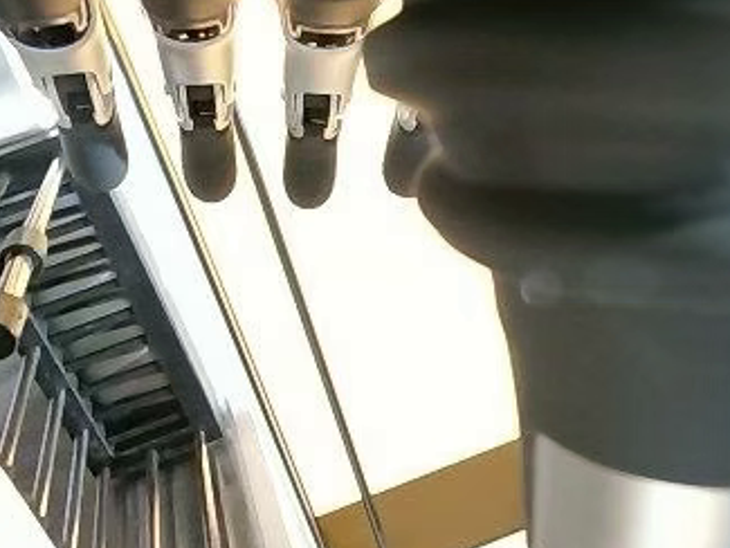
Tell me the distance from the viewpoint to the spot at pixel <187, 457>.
Approximately 18 in
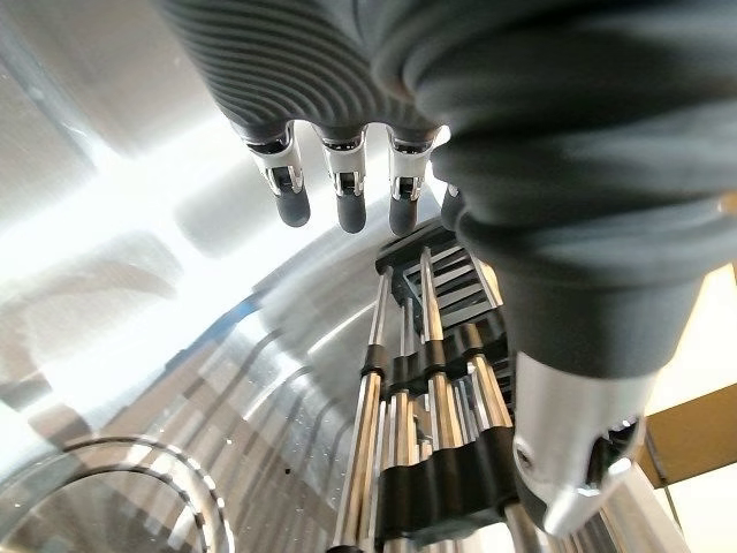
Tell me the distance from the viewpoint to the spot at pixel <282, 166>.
Approximately 6 in
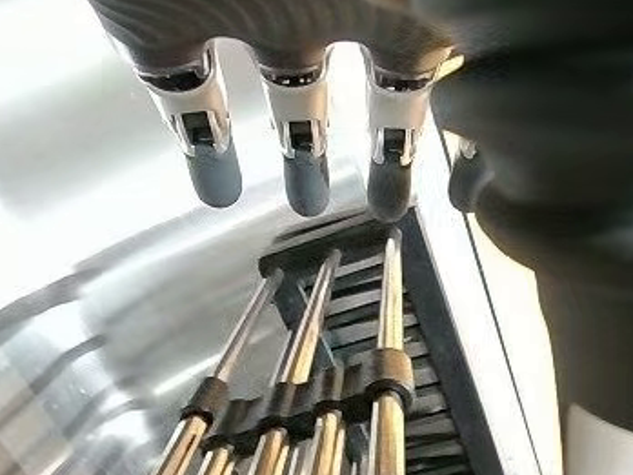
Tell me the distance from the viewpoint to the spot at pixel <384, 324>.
Approximately 8 in
